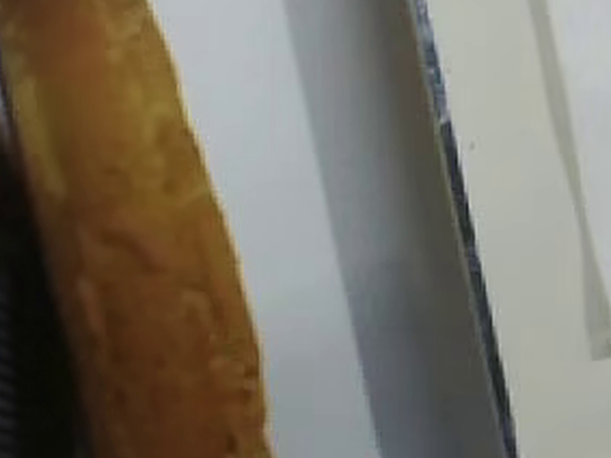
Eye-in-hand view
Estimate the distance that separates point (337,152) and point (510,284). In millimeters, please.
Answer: About 46 mm
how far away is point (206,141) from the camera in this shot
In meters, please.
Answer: About 0.213 m
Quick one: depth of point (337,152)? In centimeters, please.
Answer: About 21.7 cm
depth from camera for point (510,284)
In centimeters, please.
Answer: About 22.4 cm
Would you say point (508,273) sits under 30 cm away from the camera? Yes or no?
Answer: Yes
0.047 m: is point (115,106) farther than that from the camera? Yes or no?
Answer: Yes
